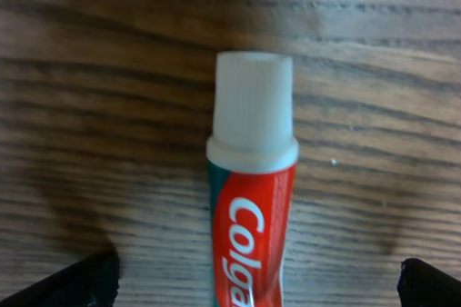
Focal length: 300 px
In the end effector's frame, what's the up/down move from the current aim to the toothpaste tube located at x=253, y=145? Measure in millimetres.

Up: 48 mm

